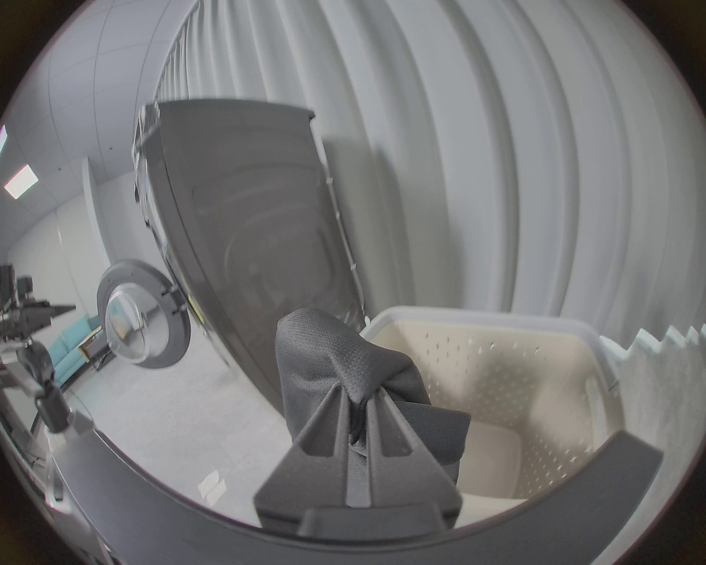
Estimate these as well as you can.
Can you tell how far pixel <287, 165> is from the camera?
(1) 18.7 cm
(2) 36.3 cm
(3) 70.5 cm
2
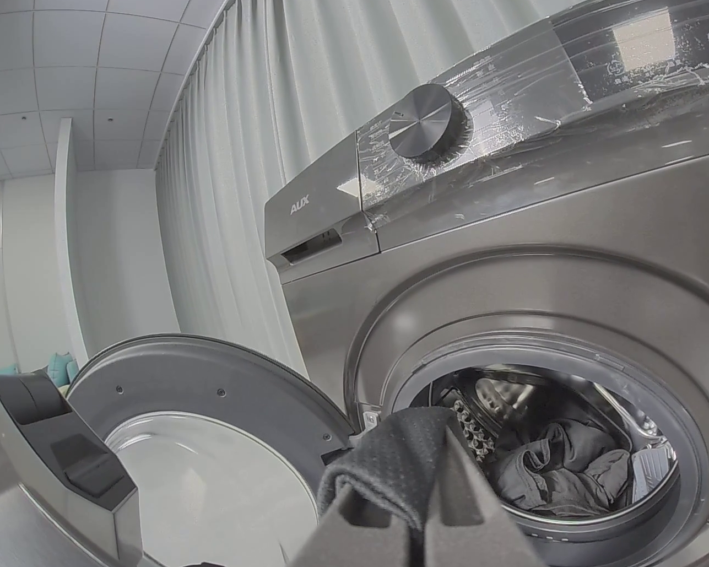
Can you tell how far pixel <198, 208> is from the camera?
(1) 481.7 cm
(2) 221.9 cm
2
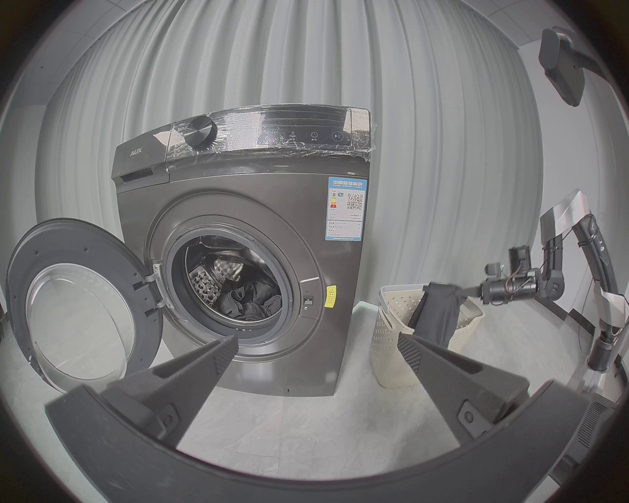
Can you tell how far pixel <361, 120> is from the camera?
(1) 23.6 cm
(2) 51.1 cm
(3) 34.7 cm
1
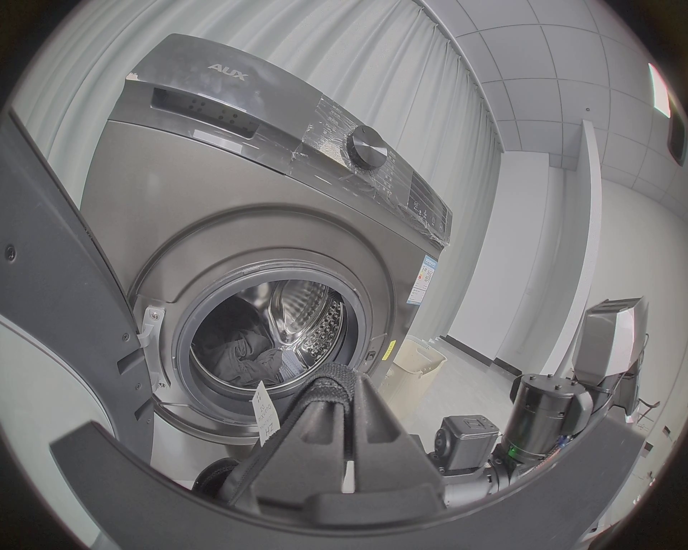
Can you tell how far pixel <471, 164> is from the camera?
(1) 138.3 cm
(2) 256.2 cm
1
